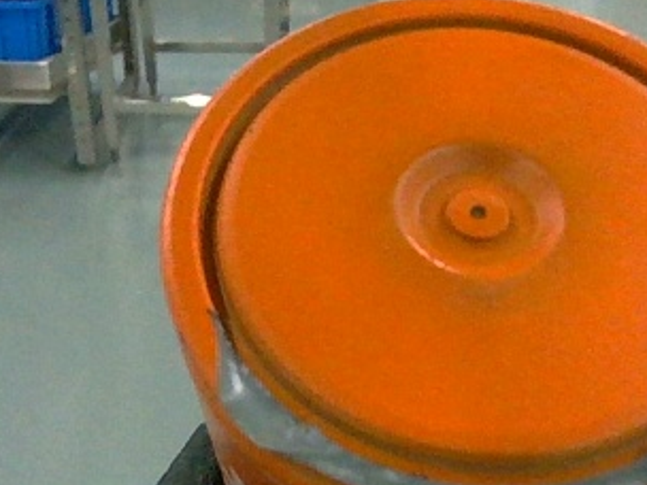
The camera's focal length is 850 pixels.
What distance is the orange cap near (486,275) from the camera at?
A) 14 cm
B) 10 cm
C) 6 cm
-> C
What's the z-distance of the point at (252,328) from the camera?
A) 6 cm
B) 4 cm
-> A
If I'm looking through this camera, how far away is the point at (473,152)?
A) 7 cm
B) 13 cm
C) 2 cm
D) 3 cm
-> A
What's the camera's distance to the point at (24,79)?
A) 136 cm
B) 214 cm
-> B
